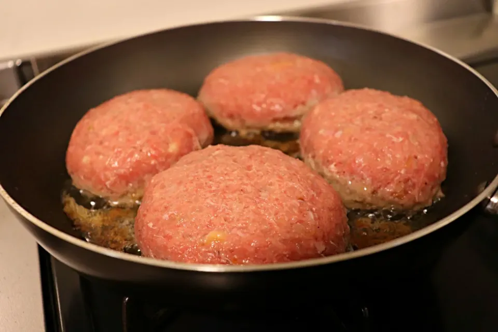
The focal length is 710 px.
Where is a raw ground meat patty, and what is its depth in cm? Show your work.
Location: (240, 210)
Edges: (139, 208), (345, 210)
Apparent size = √((345 − 139)² + (210 − 208)²) = 206 px
Actual size ≈ 10.5 cm
Distance = focal length × actual size ÷ apparent size = 710 × 10.5 ÷ 206 = 36.2 cm
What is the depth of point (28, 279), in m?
0.383
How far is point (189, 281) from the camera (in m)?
0.301
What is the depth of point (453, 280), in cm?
38.4
